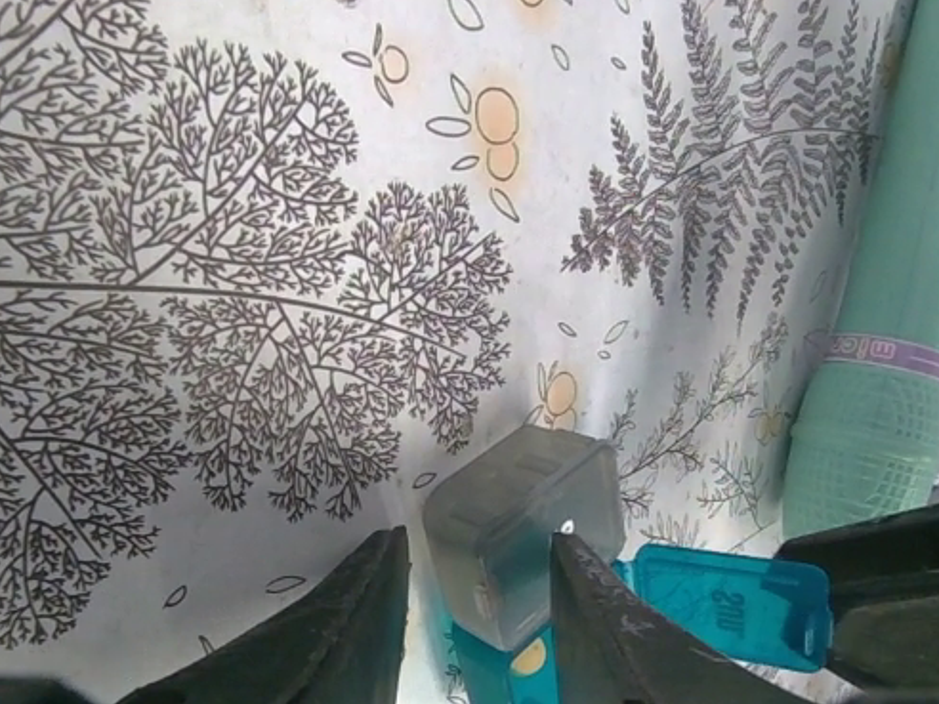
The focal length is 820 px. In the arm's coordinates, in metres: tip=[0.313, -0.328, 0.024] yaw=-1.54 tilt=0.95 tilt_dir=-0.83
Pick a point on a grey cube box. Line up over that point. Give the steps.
Grey cube box: pixel (523, 523)
Where the gripper would land: (474, 548)
Offset right in the picture ≈ 0.002 m
Offset up in the picture ≈ 0.006 m
Picture right, in the arm's axes = (cos(yaw), sin(yaw)) = (cos(-1.54), sin(-1.54)) = (0.031, -1.000)
Picture up, in the arm's axes = (-sin(yaw), cos(yaw)) = (1.000, 0.031)
Move = offset right × picture right + offset up × picture up = 0.002 × (0.031, -1.000) + 0.006 × (1.000, 0.031) = (0.006, -0.002) m
Goal = tip + move = (0.313, -0.328) + (0.006, -0.002) = (0.319, -0.330) m
Length of the move = √(0.006² + (-0.002)²) = 0.006 m
Lined up before the move (within 0.02 m)? 0.006 < 0.02, so yes
